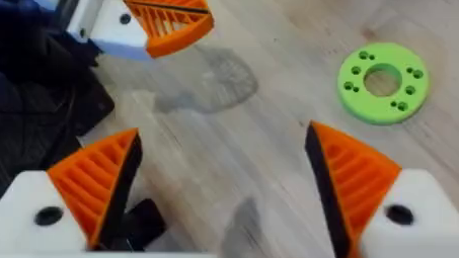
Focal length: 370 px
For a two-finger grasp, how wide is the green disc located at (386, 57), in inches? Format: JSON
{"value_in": 3.6}

